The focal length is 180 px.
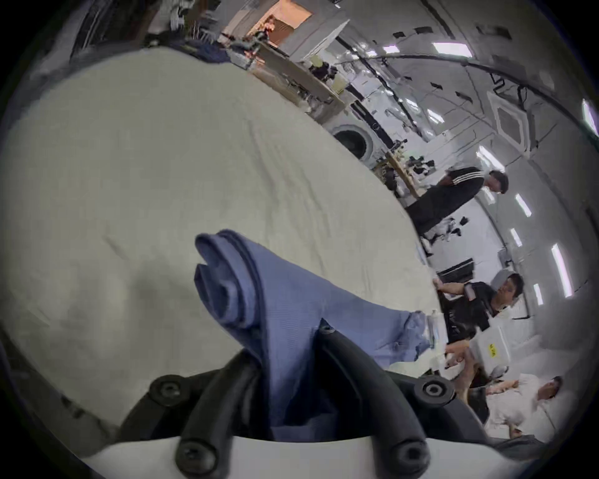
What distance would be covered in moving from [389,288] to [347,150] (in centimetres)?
82.2

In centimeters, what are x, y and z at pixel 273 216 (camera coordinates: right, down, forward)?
(-4.2, -3.8, 28.4)

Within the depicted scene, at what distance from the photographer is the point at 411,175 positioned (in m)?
3.774

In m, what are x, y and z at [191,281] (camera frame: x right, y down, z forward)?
(-0.114, 0.044, 0.162)

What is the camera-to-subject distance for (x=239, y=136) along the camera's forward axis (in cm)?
31.7

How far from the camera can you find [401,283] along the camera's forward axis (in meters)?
0.545

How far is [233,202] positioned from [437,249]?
16.487ft

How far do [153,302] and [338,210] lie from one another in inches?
16.69

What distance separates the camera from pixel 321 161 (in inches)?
21.42

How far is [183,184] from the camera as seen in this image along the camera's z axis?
197 mm

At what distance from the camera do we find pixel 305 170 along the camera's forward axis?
0.431m

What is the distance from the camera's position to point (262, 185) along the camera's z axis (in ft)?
0.981

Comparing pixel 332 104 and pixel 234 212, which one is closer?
pixel 234 212

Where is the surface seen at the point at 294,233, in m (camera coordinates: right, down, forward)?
(-0.008, -0.012, 0.300)

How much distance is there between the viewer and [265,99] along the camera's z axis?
526mm

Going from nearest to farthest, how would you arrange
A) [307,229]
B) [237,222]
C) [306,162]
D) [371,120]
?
[237,222] → [307,229] → [306,162] → [371,120]

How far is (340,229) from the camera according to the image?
16.11 inches

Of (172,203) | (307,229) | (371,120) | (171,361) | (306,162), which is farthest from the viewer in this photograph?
(371,120)

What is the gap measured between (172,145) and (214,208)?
134mm

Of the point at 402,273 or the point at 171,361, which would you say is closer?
the point at 171,361

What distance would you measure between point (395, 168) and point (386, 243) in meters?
1.348

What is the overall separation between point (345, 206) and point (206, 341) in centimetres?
45.9

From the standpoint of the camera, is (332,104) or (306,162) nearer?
(306,162)
